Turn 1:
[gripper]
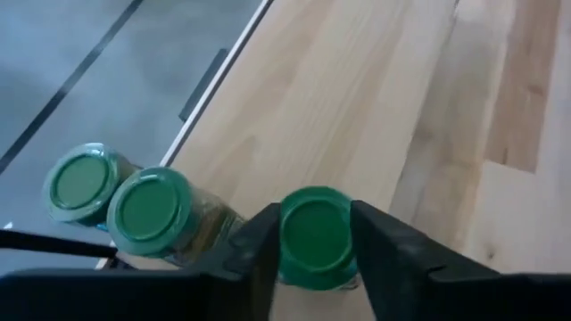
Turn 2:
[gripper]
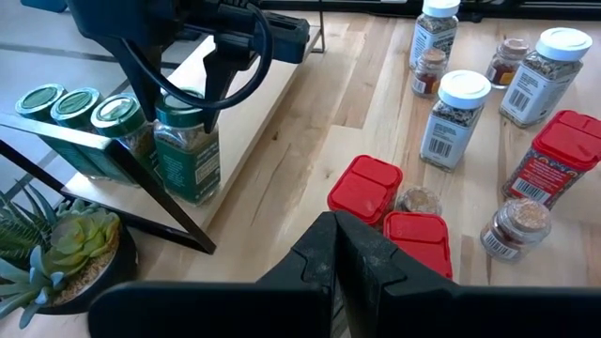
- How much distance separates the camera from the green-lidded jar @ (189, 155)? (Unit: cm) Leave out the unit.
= 25.7
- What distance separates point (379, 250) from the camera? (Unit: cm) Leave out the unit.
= 7.3
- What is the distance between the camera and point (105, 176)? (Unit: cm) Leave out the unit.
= 34.0
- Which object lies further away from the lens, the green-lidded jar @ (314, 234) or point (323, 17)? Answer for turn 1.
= point (323, 17)
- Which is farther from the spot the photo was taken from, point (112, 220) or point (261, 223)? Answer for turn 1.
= point (112, 220)
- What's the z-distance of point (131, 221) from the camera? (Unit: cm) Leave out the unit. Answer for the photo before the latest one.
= 14.0
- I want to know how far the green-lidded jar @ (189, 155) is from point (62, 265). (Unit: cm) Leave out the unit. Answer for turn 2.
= 14.3
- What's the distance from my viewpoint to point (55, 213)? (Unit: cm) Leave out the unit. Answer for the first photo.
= 14.7
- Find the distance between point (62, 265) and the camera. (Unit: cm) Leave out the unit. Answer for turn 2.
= 25.6
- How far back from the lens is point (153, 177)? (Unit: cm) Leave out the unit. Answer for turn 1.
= 14.8
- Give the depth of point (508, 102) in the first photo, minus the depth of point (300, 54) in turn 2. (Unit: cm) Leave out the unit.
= 10.9
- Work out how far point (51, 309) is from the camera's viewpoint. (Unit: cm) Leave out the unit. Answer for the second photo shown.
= 25.8
